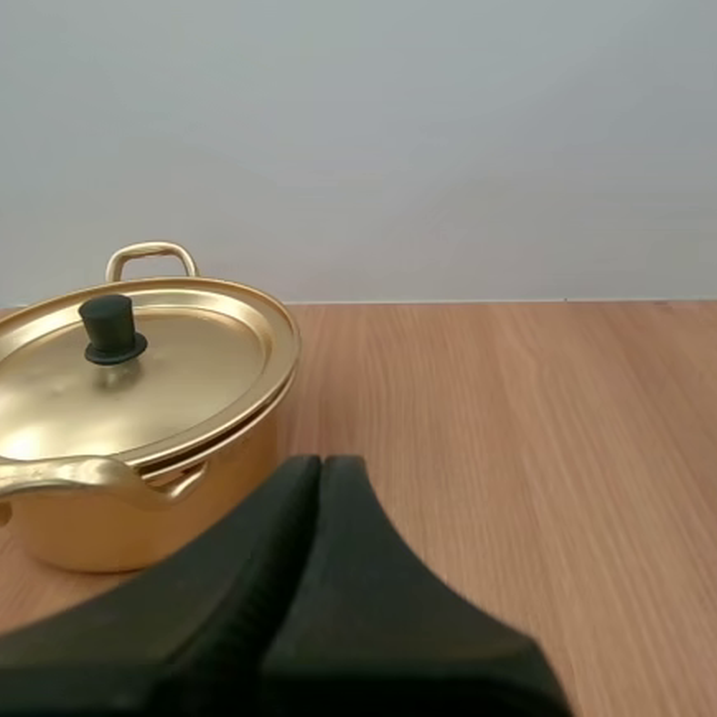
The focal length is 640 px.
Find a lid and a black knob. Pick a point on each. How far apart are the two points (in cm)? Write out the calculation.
Lid: pixel (135, 371), depth ~ 29.0 cm
Black knob: pixel (106, 313), depth ~ 28.3 cm
Gap in the image plane ~ 2.8 cm
Depth gap = 29.0 - 28.3 = 0.7 cm
Straight-line distance = sqrt(gap in the image plane**2 + depth gap**2) = sqrt(2.8**2 + 0.7**2) = 2.9 cm
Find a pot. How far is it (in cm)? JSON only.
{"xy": [106, 421], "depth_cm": 26.0}
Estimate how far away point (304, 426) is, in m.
0.37
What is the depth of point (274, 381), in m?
0.28
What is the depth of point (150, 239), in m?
0.49
